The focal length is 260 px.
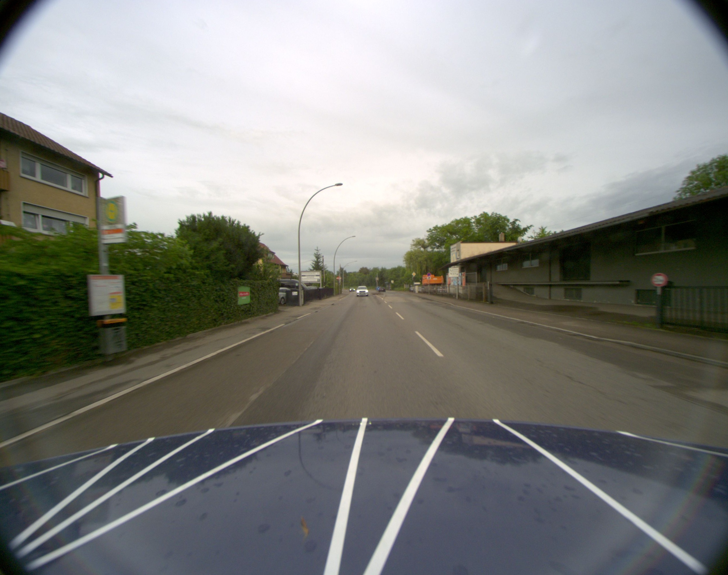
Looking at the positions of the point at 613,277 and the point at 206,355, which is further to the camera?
the point at 613,277

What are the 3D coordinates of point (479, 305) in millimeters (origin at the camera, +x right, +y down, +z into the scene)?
(9016, 1194, 20153)

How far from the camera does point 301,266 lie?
2066cm

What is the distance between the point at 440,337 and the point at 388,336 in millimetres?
1700

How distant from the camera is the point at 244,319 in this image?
12.0 m

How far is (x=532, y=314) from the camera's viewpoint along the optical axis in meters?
14.1

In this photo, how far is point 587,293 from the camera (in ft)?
54.6

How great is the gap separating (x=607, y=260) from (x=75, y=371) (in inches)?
896

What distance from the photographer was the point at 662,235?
40.4 feet

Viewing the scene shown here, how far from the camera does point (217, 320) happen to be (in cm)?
972

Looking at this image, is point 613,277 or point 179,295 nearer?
point 179,295

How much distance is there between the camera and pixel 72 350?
512 cm

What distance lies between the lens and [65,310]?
193 inches

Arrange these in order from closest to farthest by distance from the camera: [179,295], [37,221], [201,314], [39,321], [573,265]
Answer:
1. [39,321]
2. [179,295]
3. [201,314]
4. [37,221]
5. [573,265]

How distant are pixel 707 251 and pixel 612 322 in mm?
5216

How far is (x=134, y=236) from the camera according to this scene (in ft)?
21.6

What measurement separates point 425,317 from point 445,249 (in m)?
39.3

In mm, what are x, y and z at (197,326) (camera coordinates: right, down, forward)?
(-5669, 1233, 8608)

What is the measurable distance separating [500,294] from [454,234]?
3118 cm

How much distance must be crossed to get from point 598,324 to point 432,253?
44948 millimetres

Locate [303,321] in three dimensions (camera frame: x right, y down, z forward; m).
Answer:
(-3.16, 1.61, 13.10)

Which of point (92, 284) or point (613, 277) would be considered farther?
point (613, 277)

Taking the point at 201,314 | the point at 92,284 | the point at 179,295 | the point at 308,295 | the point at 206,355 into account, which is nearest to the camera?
the point at 92,284
